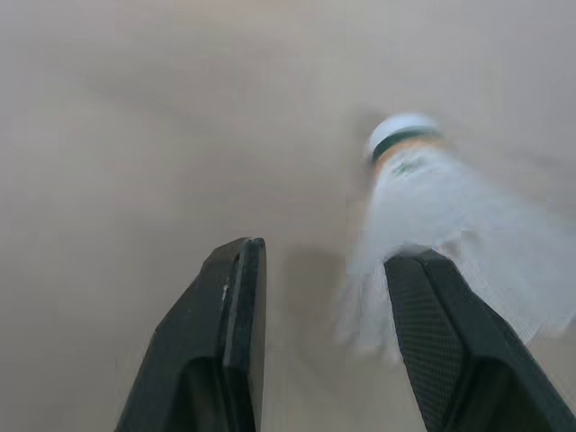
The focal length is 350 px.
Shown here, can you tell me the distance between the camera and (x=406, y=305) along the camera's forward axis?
7.9 cm

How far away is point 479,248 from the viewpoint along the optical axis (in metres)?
0.108

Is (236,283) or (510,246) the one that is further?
(510,246)

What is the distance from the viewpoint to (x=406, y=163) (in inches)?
4.62

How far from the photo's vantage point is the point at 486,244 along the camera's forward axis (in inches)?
4.26

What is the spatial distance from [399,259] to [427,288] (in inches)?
0.61

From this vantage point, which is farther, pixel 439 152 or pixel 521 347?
pixel 439 152

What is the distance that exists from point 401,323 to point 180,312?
4.9 cm

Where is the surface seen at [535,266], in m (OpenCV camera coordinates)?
(0.075, 0.015, 0.105)

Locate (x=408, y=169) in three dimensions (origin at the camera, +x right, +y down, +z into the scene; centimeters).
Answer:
(4.0, -1.6, 11.7)

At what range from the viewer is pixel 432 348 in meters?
0.067

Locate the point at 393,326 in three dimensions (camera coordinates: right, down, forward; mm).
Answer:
(28, 29, 93)

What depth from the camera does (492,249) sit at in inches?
4.24

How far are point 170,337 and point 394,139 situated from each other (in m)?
0.102

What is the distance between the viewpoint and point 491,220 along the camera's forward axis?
0.112 m

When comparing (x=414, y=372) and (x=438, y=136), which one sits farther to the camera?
(x=438, y=136)

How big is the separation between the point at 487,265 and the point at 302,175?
64 millimetres

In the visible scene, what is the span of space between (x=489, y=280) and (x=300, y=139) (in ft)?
0.249

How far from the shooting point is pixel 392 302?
0.086 meters

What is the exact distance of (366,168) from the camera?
128mm

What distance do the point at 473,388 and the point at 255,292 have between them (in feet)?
0.134
